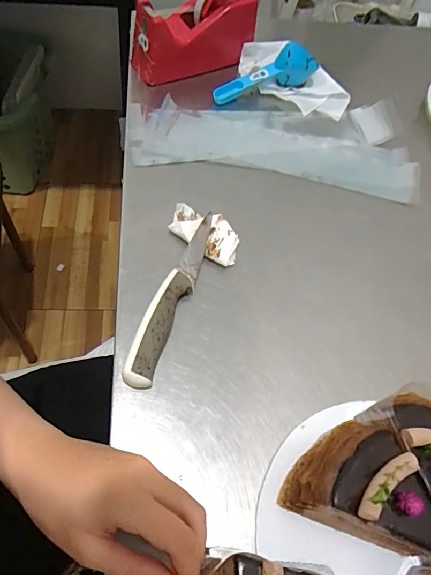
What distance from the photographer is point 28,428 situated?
274 millimetres

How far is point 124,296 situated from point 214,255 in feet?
0.317

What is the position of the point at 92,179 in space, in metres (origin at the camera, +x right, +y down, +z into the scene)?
(-0.430, -0.374, 1.401)

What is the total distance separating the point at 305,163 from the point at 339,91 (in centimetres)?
13.6

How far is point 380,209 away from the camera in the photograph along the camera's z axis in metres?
0.482

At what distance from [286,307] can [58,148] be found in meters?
1.330

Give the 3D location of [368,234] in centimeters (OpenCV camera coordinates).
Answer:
(15.6, -5.4, 45.4)

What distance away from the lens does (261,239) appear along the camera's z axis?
433mm

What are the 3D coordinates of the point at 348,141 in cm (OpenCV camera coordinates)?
(16.1, -17.9, 53.9)

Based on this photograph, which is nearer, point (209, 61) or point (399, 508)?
point (399, 508)

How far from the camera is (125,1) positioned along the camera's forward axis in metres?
0.737

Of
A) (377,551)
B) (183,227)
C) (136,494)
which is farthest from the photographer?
(183,227)

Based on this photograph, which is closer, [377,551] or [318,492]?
[318,492]

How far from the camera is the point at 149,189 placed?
451 millimetres

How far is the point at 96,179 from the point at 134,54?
3.047 ft

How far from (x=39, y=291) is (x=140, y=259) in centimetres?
92.0

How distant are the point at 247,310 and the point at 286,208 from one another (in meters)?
0.132

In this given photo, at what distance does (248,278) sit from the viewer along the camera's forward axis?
0.413 metres

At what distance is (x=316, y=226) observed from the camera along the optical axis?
17.87 inches

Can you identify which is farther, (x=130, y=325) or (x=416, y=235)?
(x=416, y=235)

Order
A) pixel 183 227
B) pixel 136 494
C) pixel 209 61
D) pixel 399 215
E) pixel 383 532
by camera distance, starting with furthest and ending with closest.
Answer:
pixel 209 61 > pixel 399 215 > pixel 183 227 > pixel 383 532 > pixel 136 494

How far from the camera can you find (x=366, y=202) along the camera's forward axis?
487 millimetres

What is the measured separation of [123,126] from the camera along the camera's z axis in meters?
0.503
